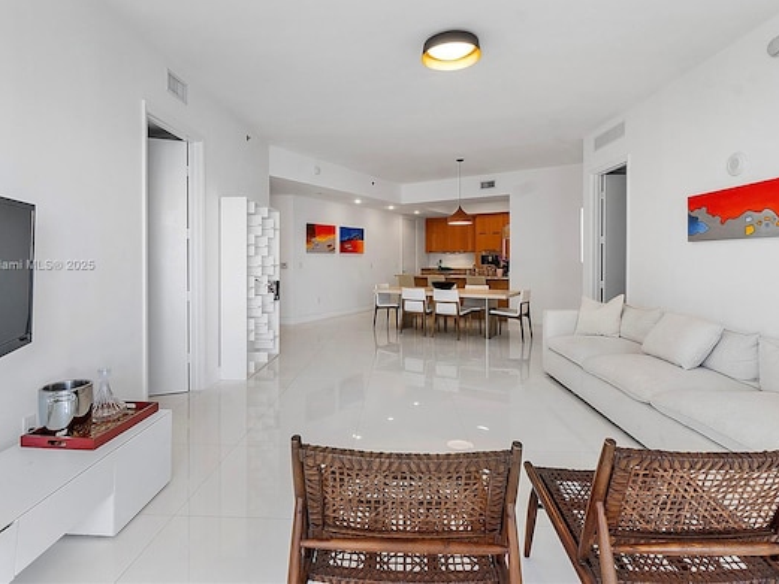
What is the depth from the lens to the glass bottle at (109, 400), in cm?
216.8
